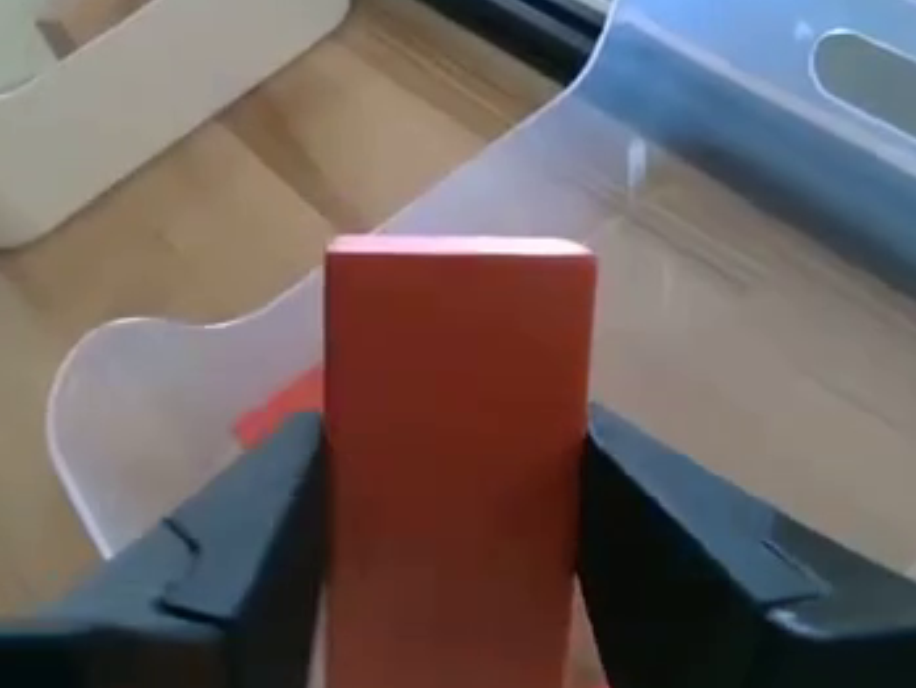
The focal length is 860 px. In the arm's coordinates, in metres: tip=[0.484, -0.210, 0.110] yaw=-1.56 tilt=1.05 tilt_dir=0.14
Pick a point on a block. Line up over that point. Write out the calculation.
Block: at (452, 311)
Spot straight below the gripper: (450, 446)
Offset right in the picture ≈ 0.004 m
Offset up in the picture ≈ 0.001 m
Picture right, in the arm's axes = (cos(yaw), sin(yaw)) = (cos(-1.56), sin(-1.56)) = (0.011, -1.000)
Picture up, in the arm's axes = (-sin(yaw), cos(yaw)) = (1.000, 0.011)
Move = offset right × picture right + offset up × picture up = 0.004 × (0.011, -1.000) + 0.001 × (1.000, 0.011) = (0.001, -0.004) m
Goal = tip + move = (0.484, -0.210) + (0.001, -0.004) = (0.485, -0.214) m
Length of the move = √(0.001² + (-0.004)²) = 0.004 m
Lined up already (within 0.02 m)? 0.004 < 0.02, so yes
